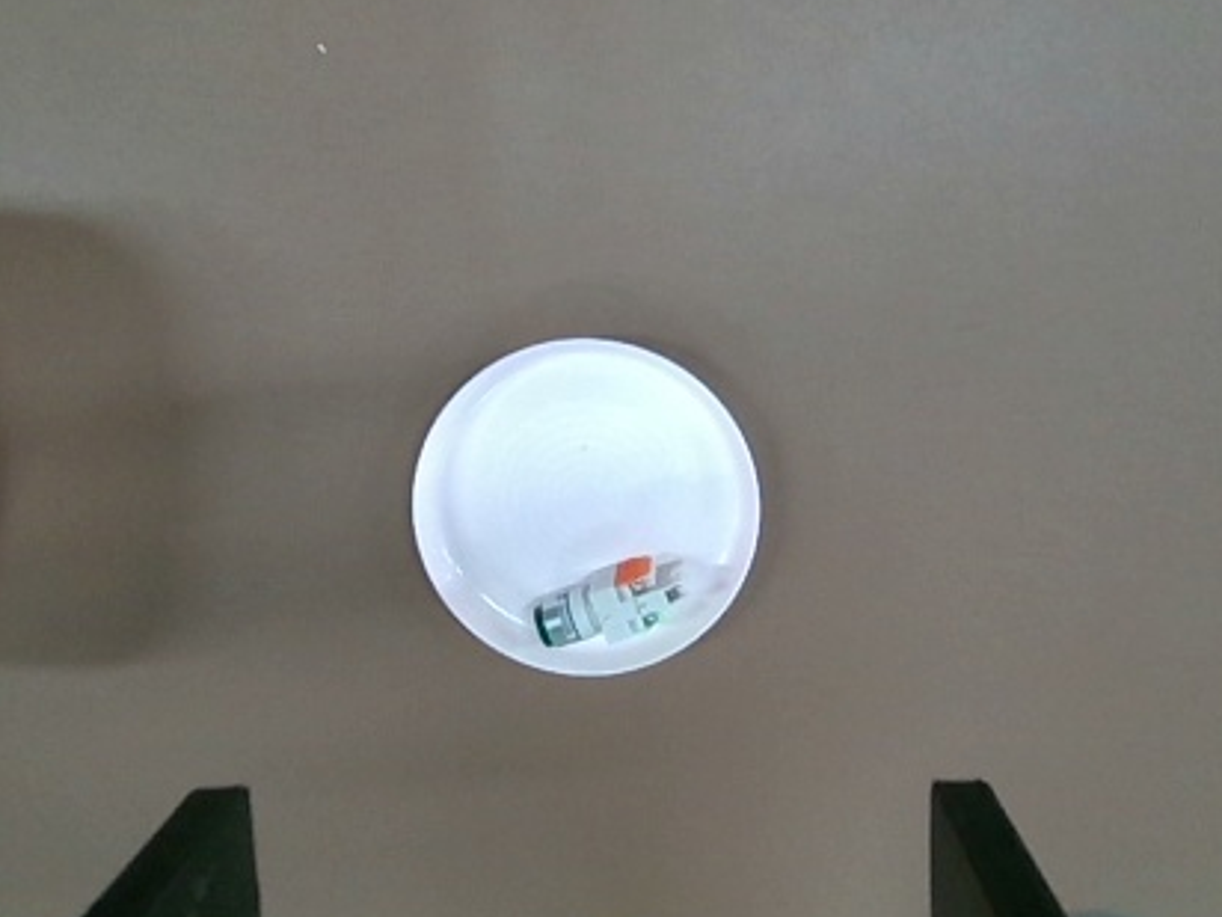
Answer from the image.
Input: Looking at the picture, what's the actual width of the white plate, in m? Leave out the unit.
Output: 0.183
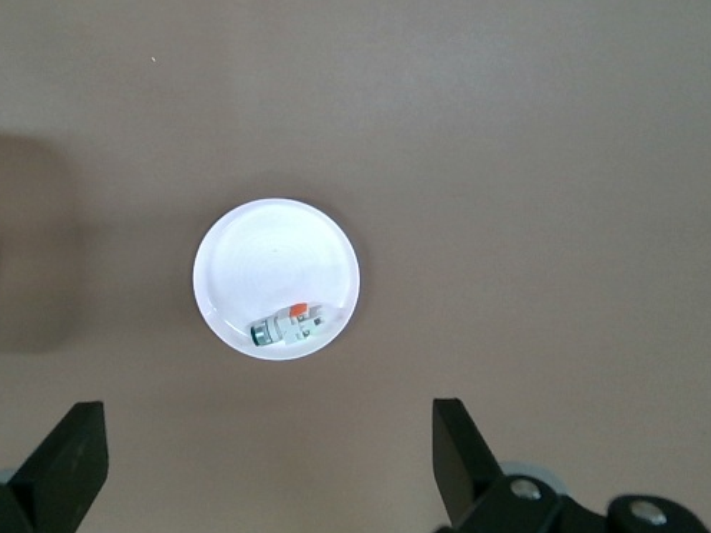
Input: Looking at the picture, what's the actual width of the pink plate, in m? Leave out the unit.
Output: 0.182
